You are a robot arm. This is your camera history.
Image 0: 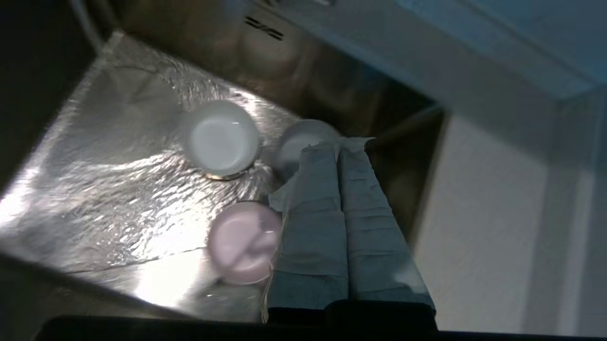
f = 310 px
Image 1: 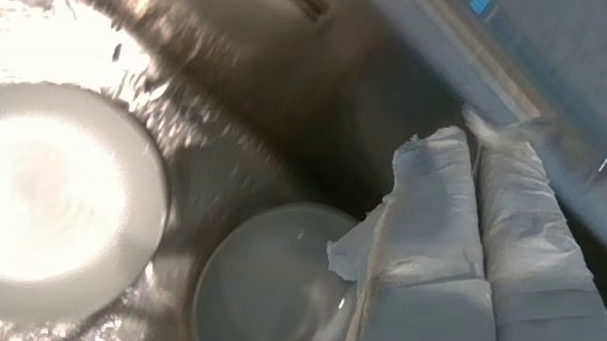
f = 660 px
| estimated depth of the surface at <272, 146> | 0.439 m |
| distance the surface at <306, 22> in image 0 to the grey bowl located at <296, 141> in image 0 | 0.198 m |
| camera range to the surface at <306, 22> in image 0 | 0.380 m |
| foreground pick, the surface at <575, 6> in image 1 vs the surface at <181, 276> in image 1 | the surface at <575, 6> in image 1 |
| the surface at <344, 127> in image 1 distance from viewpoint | 0.455 m |
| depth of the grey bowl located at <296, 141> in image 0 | 0.524 m |
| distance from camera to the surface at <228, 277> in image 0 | 0.462 m |
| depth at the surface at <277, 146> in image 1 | 0.440 m |
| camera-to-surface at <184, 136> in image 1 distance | 0.421 m |
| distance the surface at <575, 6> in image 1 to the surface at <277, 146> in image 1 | 0.223 m |
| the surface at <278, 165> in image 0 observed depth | 0.534 m |
